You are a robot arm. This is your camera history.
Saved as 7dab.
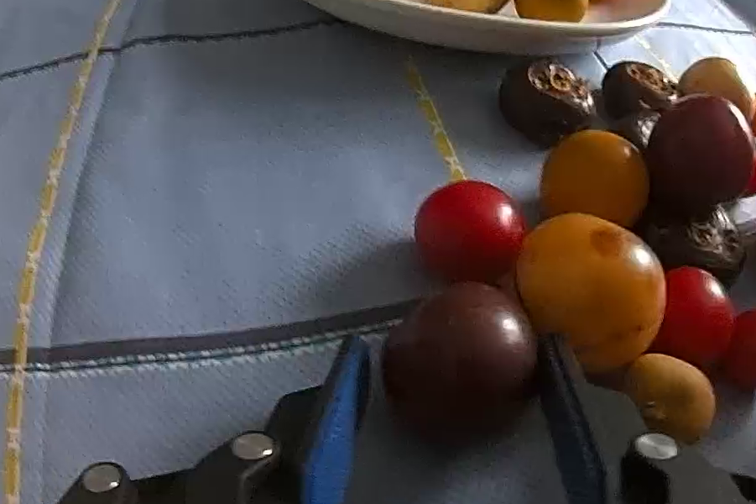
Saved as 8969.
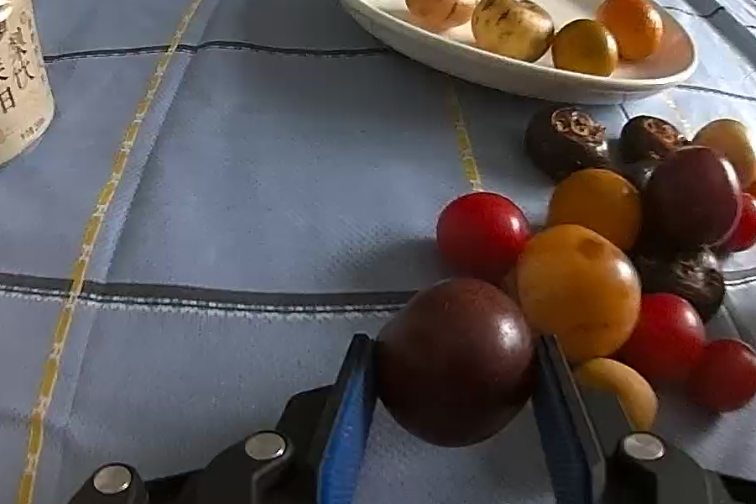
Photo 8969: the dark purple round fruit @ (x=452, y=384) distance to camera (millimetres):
106
